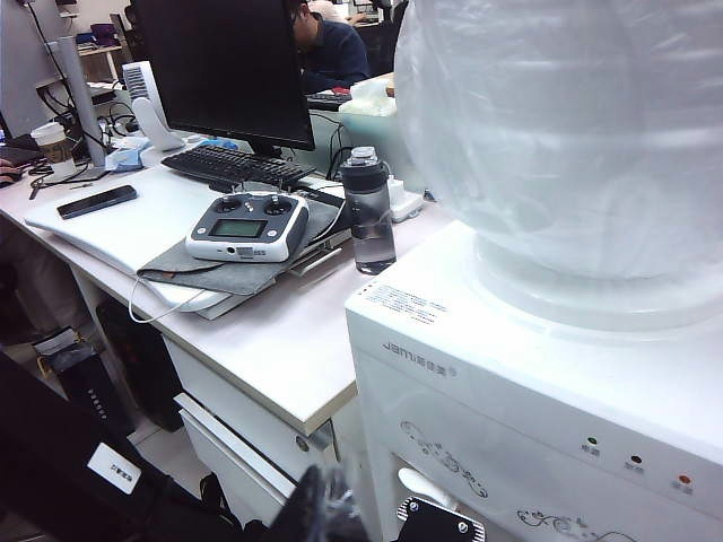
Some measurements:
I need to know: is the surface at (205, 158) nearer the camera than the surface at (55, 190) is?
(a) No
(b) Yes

(b) Yes

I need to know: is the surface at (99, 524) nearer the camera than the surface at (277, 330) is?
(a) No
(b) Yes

(b) Yes

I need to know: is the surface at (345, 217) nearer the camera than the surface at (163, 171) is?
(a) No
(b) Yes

(b) Yes

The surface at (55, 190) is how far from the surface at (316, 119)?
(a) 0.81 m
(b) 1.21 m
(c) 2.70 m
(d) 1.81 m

(a) 0.81 m

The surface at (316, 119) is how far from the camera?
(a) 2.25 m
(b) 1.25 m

(b) 1.25 m

